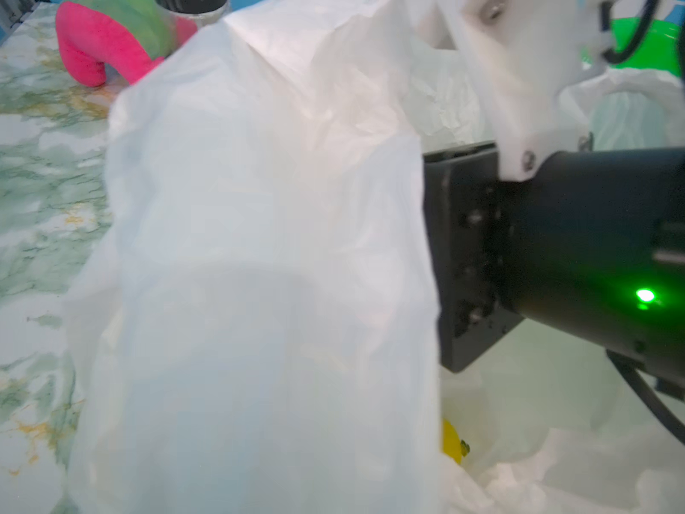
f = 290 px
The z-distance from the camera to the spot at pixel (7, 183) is 24 cm.
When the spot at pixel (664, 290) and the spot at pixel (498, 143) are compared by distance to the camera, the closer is the spot at pixel (664, 290).
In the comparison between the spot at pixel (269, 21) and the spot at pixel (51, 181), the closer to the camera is the spot at pixel (269, 21).
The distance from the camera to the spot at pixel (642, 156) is 7 cm.
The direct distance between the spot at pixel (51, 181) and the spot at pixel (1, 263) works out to 8 cm.
